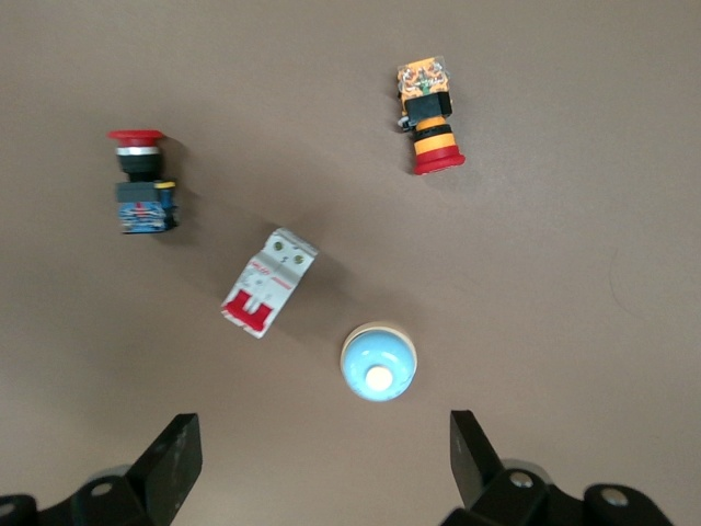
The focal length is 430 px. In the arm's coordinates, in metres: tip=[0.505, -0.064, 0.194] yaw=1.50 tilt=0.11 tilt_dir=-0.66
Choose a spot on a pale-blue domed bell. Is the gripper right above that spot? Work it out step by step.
Pale-blue domed bell: pixel (378, 363)
Where the gripper would land: (351, 288)
Error right in the image: about 0.022 m
Error up in the image: about -0.051 m
Image right, in the arm's axes = (cos(yaw), sin(yaw)) = (cos(1.50), sin(1.50)) = (0.071, 0.997)
Image up, in the arm's axes = (-sin(yaw), cos(yaw)) = (-0.997, 0.071)
Move = error right * image right + error up * image up = 0.022 * (0.071, 0.997) + (-0.051) * (-0.997, 0.071) = (0.052, 0.018) m
Target = tip + move = (0.505, -0.064) + (0.052, 0.018) = (0.557, -0.046) m
Distance to move = sqrt(0.052^2 + 0.018^2) = 0.055 m
Lined up (within 0.02 m)? 0.055 >= 0.02, so no
